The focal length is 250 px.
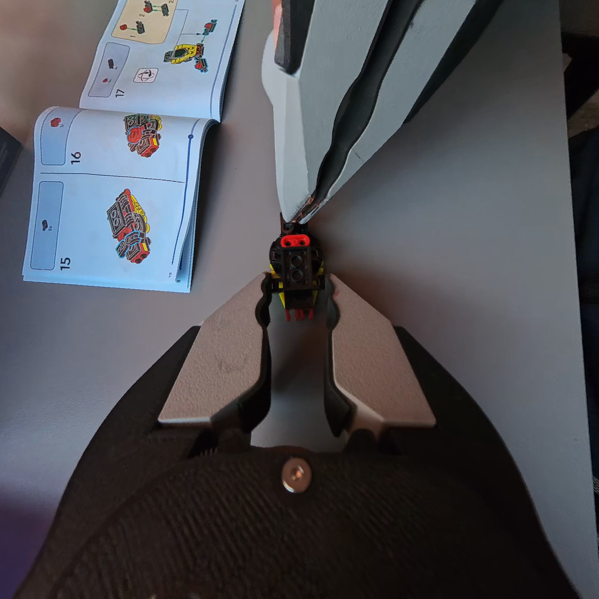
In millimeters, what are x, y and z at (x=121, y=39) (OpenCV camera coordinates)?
(-141, -207, 200)

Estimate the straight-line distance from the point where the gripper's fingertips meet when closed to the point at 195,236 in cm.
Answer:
7.3

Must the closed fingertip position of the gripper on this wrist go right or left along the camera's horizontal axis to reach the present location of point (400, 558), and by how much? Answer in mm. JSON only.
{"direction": "right", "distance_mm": 16}

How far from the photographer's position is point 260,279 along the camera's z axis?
123 mm

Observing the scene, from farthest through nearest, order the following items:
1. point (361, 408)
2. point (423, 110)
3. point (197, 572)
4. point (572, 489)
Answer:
point (423, 110) → point (572, 489) → point (361, 408) → point (197, 572)

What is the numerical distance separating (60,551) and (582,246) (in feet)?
0.92

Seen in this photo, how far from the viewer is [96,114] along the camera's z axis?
16.0cm

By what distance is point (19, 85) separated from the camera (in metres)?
0.19

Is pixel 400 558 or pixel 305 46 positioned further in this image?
pixel 305 46

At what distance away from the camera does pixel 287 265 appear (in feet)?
0.45

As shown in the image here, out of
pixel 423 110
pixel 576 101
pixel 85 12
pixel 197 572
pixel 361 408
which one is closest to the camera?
pixel 197 572

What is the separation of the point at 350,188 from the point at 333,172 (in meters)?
0.06

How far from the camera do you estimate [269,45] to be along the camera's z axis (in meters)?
0.11

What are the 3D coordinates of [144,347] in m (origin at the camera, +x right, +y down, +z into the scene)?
(-0.090, 0.028, 0.146)

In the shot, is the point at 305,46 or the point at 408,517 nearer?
the point at 408,517

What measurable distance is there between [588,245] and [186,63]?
319mm

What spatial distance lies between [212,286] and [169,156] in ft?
0.27

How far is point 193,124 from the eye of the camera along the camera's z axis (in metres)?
0.16

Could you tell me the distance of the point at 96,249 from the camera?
0.15m

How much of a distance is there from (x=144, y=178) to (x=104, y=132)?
0.126 feet

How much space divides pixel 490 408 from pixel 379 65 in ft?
0.56

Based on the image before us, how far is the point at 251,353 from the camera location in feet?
0.27

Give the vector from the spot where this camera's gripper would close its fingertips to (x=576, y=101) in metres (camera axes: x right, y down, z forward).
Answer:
(0.373, -0.251, 0.186)

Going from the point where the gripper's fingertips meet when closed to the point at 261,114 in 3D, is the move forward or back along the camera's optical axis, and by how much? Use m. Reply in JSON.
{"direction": "forward", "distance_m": 0.034}

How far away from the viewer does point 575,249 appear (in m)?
0.16

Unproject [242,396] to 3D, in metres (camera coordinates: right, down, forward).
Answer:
(-0.015, 0.027, 0.068)

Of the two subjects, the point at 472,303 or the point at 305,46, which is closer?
the point at 305,46
